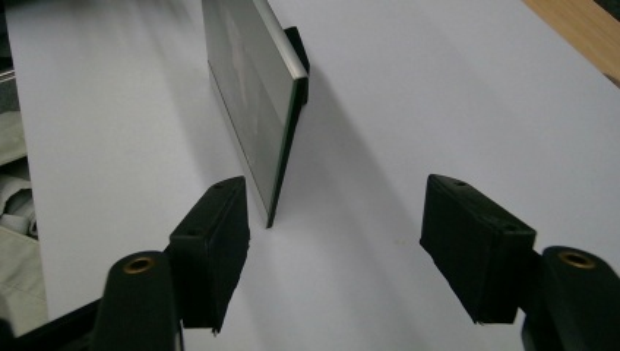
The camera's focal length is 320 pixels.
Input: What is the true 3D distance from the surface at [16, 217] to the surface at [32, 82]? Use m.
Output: 0.131 m.
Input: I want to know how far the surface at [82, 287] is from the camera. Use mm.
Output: 234 mm.
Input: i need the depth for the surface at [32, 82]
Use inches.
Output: 12.1 in.
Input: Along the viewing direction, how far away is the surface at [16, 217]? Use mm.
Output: 301 mm.
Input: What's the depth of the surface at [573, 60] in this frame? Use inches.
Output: 12.0 in.
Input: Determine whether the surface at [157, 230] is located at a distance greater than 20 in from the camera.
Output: No.
